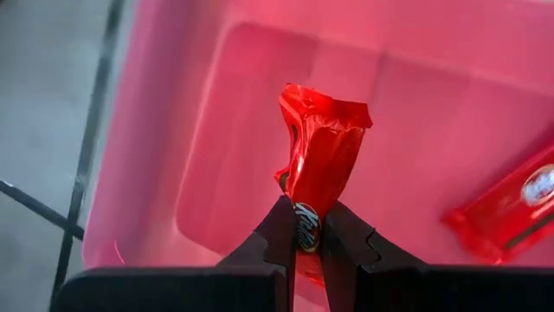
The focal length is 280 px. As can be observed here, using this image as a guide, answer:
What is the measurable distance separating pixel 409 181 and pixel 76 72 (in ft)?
5.564

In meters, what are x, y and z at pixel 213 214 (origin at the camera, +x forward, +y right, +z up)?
(0.205, -0.048, -0.041)

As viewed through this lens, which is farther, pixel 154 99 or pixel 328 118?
pixel 154 99

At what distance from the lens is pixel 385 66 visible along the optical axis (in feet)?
0.534

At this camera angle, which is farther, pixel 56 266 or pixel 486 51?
pixel 56 266

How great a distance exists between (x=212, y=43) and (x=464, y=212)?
189mm

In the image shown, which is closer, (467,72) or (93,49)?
(467,72)

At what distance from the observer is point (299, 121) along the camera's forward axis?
0.089 metres

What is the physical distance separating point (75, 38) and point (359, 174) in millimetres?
1713

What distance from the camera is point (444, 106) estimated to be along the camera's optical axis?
154mm

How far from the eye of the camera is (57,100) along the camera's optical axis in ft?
4.713

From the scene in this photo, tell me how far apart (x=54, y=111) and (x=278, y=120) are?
1.740 meters

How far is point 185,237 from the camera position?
213mm

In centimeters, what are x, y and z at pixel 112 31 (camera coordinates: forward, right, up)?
(130.2, -78.0, 59.5)

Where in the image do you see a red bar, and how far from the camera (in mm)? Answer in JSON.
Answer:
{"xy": [316, 165], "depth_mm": 87}

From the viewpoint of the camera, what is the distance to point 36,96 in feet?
4.868

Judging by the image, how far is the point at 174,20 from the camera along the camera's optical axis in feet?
0.599

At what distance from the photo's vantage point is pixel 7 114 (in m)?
1.564
